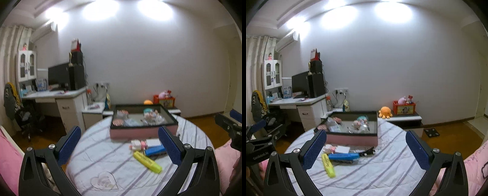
The camera is separated from the point at [329, 106] by 149.4 cm.
From where the picture was taken, the blue case @ [344, 156] is about 24.9 cm away.
The range from the camera to the pink box @ [352, 139] is 33.3 cm.
The distance from the camera to the point at [364, 108] exceeds that to the point at [364, 176] by 138.6 cm.
The point at [341, 89] and the point at [343, 181] differ in depth, and the closer of them is the point at [343, 181].
In this image, the depth of the yellow highlighter @ [328, 165] is roughly 21.3 cm.
The round table @ [383, 175] sits 19.4 cm from the camera.
The range from the camera to the point at [331, 68] is 148.3 cm.
